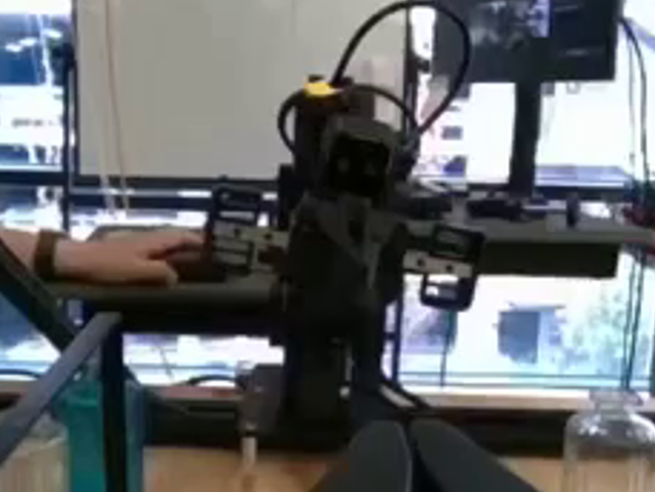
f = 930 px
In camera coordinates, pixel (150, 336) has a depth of 113.8 cm.
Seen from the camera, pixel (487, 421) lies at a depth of 82.0 cm.
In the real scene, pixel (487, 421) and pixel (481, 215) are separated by 53.5 cm, point to point.
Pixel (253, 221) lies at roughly 62.0 cm from the camera.
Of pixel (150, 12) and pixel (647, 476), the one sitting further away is pixel (150, 12).
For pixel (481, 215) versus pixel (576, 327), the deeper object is pixel (576, 327).
